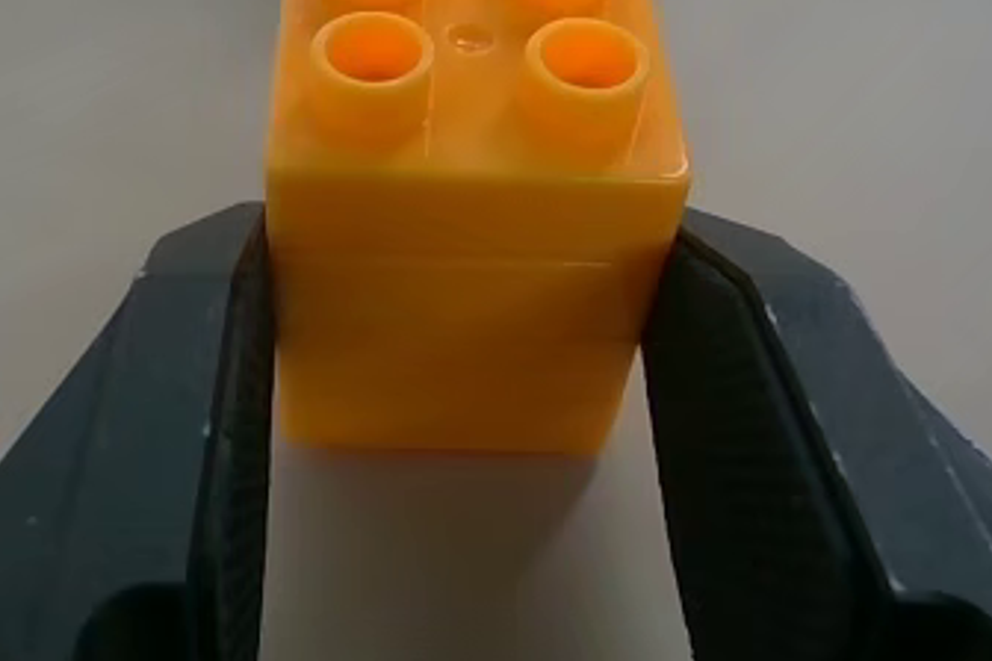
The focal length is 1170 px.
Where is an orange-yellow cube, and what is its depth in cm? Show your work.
Position in the image: (476, 172)
Opposite edges: (266, 169), (688, 182)
Apparent size = √((688 − 266)² + (182 − 169)²) = 422 px
Real size ≈ 3.0 cm
Distance from the camera = focal length × real size ÷ apparent size = 1170 × 3.0 ÷ 422 = 8.3 cm
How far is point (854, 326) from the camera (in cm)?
7.7
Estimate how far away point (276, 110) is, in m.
0.089
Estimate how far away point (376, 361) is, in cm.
10.2
